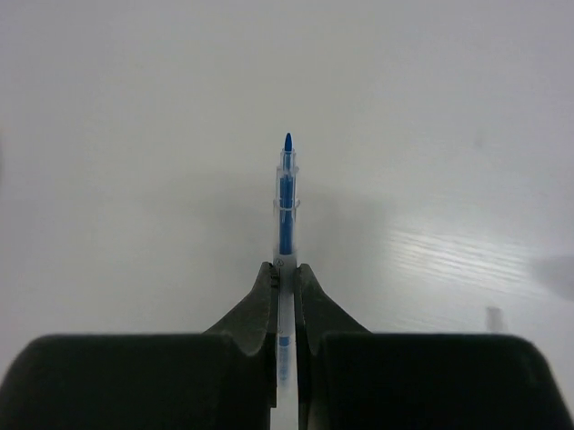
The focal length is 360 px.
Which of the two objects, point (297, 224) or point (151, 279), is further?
point (151, 279)

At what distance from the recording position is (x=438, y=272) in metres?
0.26

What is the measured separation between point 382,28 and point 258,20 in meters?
0.11

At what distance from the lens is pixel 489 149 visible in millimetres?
265

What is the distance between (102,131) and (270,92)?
0.17 m

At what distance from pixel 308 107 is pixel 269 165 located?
58mm

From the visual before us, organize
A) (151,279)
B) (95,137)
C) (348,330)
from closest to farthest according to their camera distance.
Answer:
(348,330)
(151,279)
(95,137)

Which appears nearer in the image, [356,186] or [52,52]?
[356,186]

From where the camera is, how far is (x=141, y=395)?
3.1cm

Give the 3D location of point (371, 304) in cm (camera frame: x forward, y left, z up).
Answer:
(27.2, -6.5, -6.8)

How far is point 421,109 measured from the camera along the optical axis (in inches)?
10.97

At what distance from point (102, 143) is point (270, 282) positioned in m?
0.29

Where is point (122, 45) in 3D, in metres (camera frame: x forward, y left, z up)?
(0.344, 0.158, 0.163)

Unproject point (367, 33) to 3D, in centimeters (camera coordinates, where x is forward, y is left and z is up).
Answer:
(29.4, -6.7, 15.1)

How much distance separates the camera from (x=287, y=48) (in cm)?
30.8

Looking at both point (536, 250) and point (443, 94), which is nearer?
point (536, 250)

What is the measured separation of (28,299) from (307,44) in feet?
1.15

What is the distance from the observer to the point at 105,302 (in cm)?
32.2

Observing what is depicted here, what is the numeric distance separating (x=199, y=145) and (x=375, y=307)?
20.0 cm

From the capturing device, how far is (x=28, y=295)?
0.34 meters

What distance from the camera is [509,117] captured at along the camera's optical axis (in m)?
0.26

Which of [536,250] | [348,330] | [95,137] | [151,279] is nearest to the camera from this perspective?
[348,330]

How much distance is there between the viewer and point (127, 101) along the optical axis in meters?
0.34
